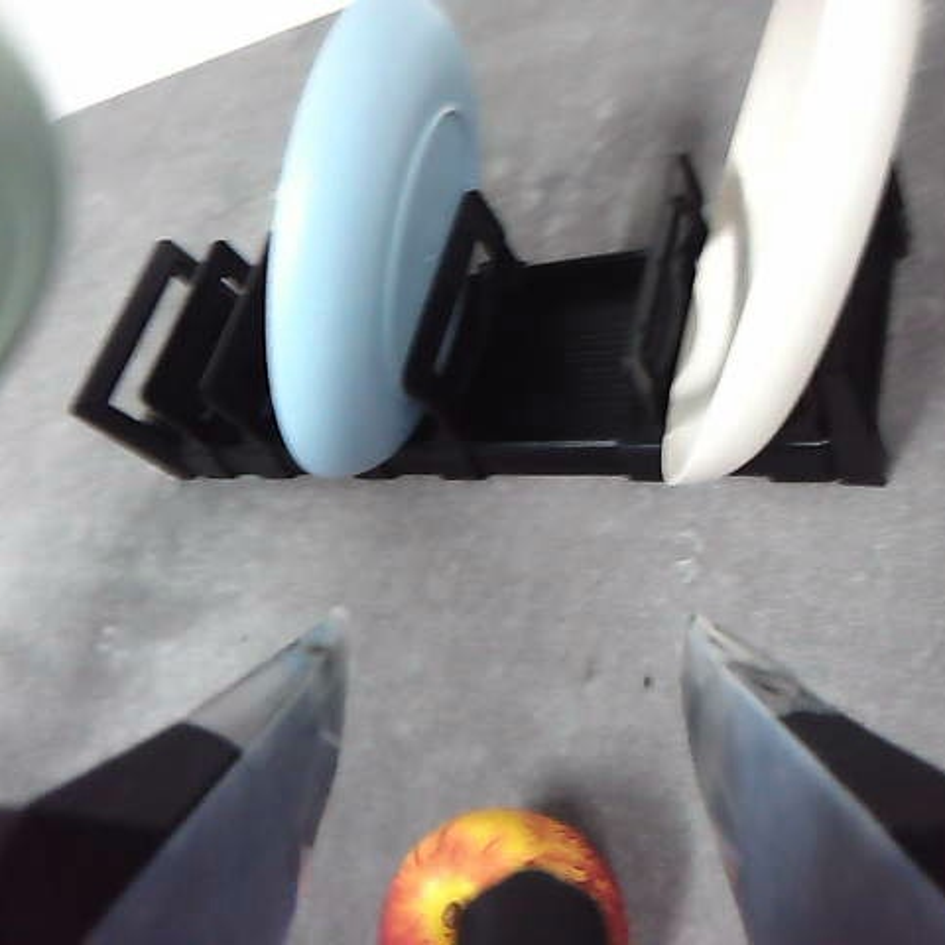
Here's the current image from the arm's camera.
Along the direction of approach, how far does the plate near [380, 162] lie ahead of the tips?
19.4cm
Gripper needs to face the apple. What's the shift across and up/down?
left 1.2cm, down 13.1cm
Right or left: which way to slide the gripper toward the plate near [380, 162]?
left
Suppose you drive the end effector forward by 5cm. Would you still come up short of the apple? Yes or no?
yes
